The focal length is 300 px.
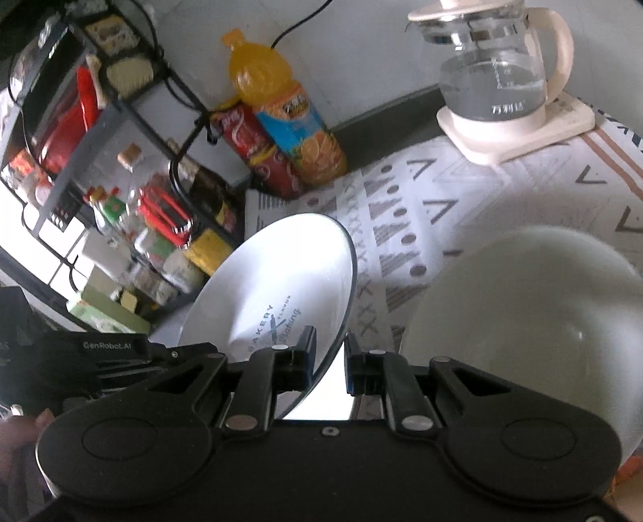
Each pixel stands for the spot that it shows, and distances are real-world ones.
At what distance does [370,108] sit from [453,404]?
507 millimetres

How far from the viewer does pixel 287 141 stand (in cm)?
41.2

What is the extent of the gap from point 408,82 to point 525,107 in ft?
0.75

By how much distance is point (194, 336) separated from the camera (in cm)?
22.8

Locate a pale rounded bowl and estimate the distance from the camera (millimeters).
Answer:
[523,321], 178 millimeters

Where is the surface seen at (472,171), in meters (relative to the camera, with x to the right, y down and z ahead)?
(0.180, -0.118, 0.338)

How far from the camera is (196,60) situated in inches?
14.18

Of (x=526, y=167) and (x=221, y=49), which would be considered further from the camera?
(x=221, y=49)

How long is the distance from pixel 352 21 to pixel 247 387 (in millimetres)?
489

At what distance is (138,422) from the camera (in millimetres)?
48

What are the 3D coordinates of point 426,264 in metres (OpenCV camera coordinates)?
(0.099, 0.000, 0.301)

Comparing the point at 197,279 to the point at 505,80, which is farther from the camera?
the point at 197,279

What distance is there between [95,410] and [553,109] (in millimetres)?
513

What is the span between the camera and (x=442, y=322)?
0.549ft

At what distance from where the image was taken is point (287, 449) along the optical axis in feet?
0.16

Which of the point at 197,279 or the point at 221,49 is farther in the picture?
the point at 197,279

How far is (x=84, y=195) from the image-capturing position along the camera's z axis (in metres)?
0.45

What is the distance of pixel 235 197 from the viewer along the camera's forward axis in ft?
1.56
